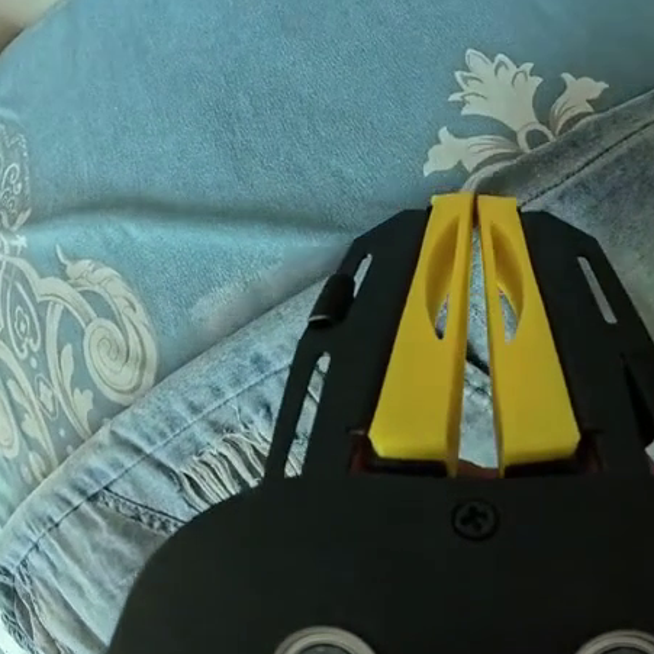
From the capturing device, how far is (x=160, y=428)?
281 millimetres

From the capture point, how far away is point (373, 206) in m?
0.239

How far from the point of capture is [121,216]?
290 mm

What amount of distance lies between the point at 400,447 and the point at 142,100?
12.96 inches

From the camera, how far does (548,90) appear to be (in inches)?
8.10

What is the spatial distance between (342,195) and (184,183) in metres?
0.117

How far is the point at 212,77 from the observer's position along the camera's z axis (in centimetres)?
26.9

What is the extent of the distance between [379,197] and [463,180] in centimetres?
5.3

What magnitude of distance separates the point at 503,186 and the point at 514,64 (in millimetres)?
96

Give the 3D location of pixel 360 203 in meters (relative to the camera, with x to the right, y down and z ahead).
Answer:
(0.019, -0.074, 0.241)

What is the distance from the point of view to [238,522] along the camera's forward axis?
63 millimetres

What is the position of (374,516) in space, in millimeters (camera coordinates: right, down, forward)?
(5, 28, 58)

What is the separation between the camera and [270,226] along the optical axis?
258mm

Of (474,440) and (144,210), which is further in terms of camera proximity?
(144,210)

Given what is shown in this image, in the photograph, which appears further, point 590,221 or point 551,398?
point 590,221

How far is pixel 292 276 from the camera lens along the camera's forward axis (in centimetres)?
25.6

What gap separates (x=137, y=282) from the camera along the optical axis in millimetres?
288

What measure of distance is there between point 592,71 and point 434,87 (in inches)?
4.60

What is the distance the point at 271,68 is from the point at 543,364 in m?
0.278

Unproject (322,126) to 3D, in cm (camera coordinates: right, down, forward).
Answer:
(-0.9, -12.8, 24.9)
